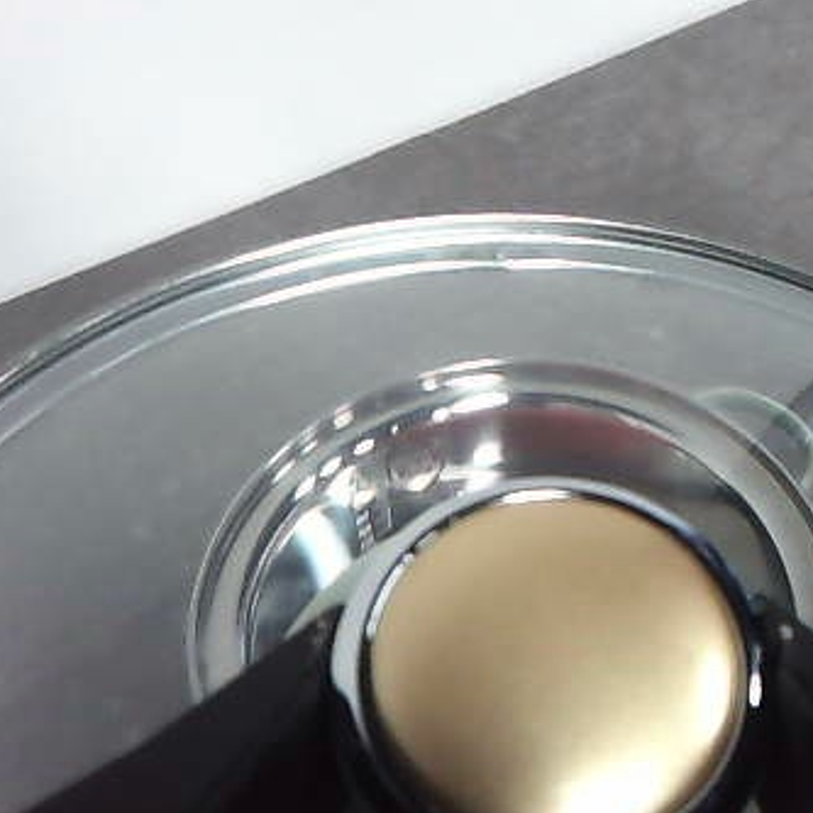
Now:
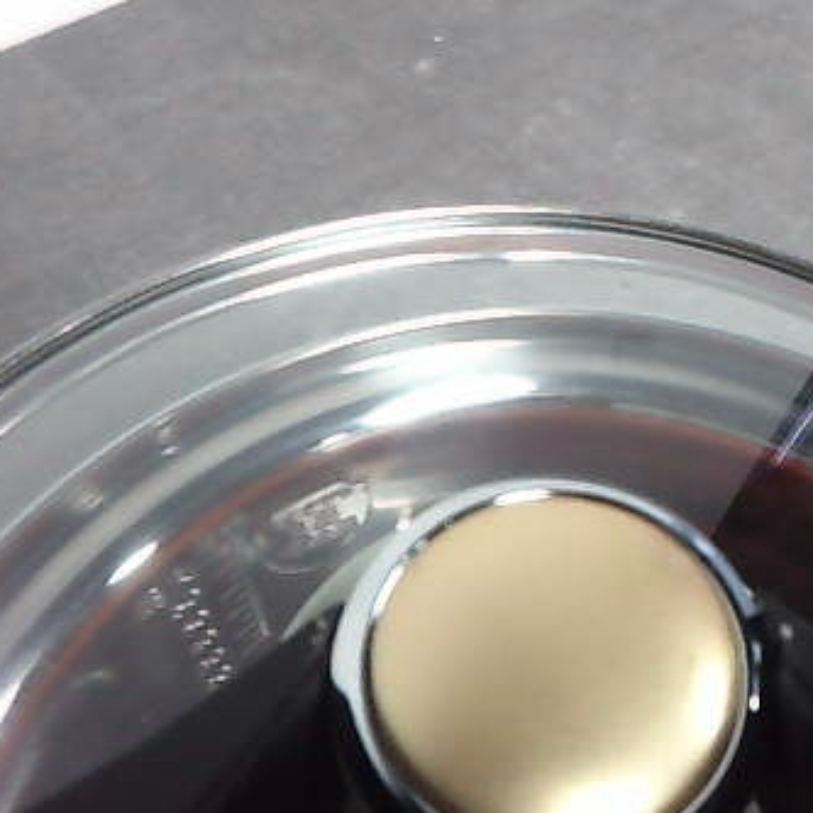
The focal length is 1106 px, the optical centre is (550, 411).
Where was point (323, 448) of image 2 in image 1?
[418, 399]
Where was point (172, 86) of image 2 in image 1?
hidden
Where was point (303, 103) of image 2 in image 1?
hidden
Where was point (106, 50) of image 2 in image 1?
[298, 211]
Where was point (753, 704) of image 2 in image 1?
moved
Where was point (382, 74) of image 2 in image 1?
hidden
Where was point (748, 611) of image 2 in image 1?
moved
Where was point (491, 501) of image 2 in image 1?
moved
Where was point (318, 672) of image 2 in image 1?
on the gripper
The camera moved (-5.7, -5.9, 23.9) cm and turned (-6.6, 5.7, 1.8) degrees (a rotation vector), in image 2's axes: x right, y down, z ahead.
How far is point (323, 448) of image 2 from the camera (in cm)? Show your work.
Same point in image 1: (418, 399)
Lens distortion: small
Corrected for the turn = (418, 399) rotated by (6.6, -5.7, -1.8) degrees = (301, 275)
Disparity in y = 275 - 448 = -173 px
Pixels from centre = 275 - 411 = -136 px
Depth = (focal length * move down - pixels from centre * move ahead) / disparity = (1106 * (-5.9) - (-136) * 23.9) / (-173) = (-6525.4 - (-3250.4)) / (-173) = -3275 / (-173) = 18.9 cm
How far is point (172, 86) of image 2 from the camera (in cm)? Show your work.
Same point in image 1: hidden, so can't triangulate
Depth by eye ≈ 52.4 cm
